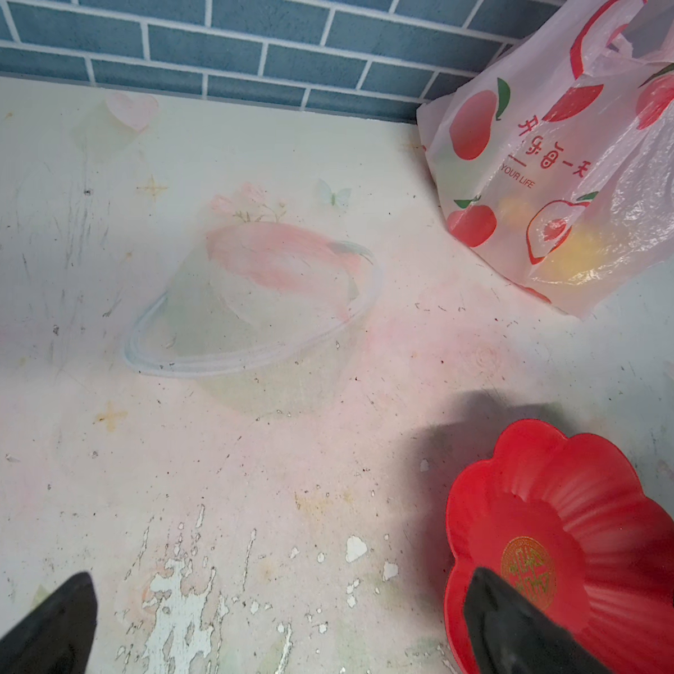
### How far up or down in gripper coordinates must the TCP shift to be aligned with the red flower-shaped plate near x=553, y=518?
Go 20.6 cm down.

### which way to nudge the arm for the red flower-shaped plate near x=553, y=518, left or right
Hmm, right.

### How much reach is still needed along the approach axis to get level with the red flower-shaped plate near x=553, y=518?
That'd be 20.2 cm.

